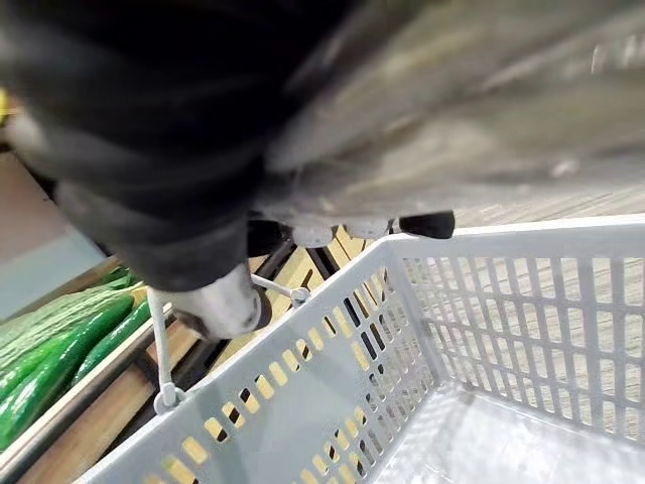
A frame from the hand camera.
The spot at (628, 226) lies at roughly 17 cm from the camera.
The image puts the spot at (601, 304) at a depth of 19 cm.
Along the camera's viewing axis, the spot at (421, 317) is 30 cm out.
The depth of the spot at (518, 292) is 22 cm.
